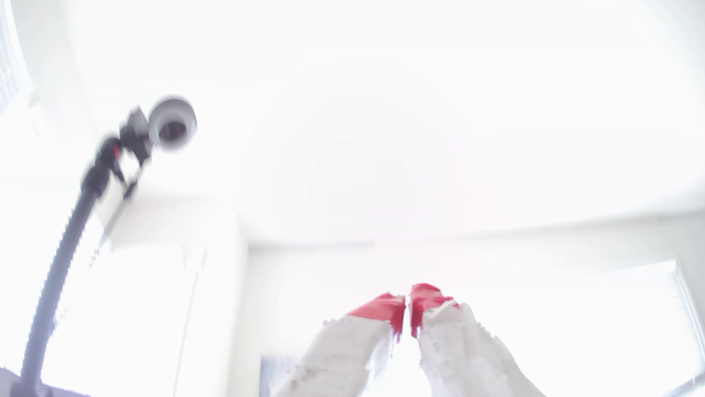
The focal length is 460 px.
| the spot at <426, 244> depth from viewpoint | 7.9 feet. |
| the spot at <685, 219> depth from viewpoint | 7.3 feet. |
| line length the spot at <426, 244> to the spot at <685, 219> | 5.7 feet. |
